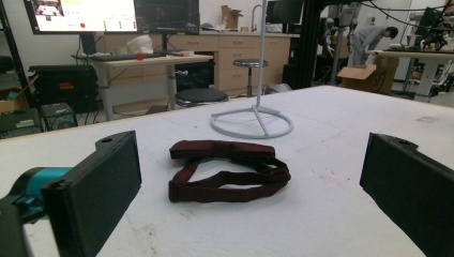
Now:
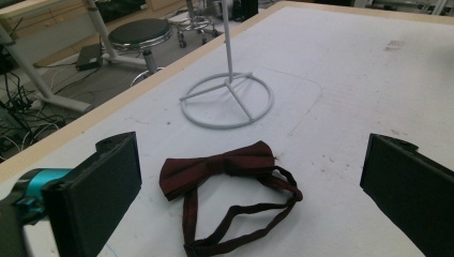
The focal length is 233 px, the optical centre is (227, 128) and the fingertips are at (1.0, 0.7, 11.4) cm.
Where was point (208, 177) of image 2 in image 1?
[213, 158]
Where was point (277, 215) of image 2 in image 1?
[261, 187]
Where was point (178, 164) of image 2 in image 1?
[190, 142]
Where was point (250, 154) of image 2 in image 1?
[253, 144]
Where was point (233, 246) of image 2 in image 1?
[212, 199]
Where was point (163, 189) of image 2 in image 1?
[171, 148]
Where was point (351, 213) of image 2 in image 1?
[340, 208]
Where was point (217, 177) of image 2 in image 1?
[220, 161]
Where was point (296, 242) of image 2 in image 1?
[273, 214]
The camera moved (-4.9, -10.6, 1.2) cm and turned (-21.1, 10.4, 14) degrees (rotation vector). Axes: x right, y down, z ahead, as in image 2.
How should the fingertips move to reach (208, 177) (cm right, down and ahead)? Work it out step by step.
Match in image 1: (213, 158)
Lens distortion: small
Without the rotation = (213, 158) rotated by (21.1, -10.4, -14) degrees = (166, 79)
Parallax in y = 79 - 177 = -98 px
Pixels from centre = 79 - 128 = -49 px
Depth = (focal length × move down - pixels from centre × move ahead) / parallax = (233 × (-10.6) - (-49) × 1.2) / (-98) = (-2469.8 - (-58.8)) / (-98) = -2411 / (-98) = 24.6 cm
Right of the camera = (x - centre x) × depth / focal length = (208 - 227) × 24.6 / 233 = -2.0 cm
Down from the camera = (y - centre y) × depth / focal length = (177 - 128) × 24.6 / 233 = 5.2 cm
From the fingertips = (right, down, depth) - fingertips = (-2.0, 5.2, 24.6) - (1.0, 0.7, 11.4) = (-3.0, 4.5, 13.2) cm
Between the fingers? no
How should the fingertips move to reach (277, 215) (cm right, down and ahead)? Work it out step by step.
Match in image 1: (261, 187)
Lens distortion: small
Without the rotation = (261, 187) rotated by (21.1, -10.4, -14) degrees = (221, 96)
Parallax in y = 96 - 215 = -119 px
Pixels from centre = 96 - 128 = -32 px
Depth = (focal length × move down - pixels from centre × move ahead) / parallax = (233 × (-10.6) - (-32) × 1.2) / (-119) = (-2469.8 - (-38.4)) / (-119) = -2431.4 / (-119) = 20.4 cm
Right of the camera = (x - centre x) × depth / focal length = (277 - 227) × 20.4 / 233 = 4.4 cm
Down from the camera = (y - centre y) × depth / focal length = (215 - 128) × 20.4 / 233 = 7.6 cm
From the fingertips = (right, down, depth) - fingertips = (4.4, 7.6, 20.4) - (1.0, 0.7, 11.4) = (3.4, 6.9, 9.0) cm
Between the fingers? no
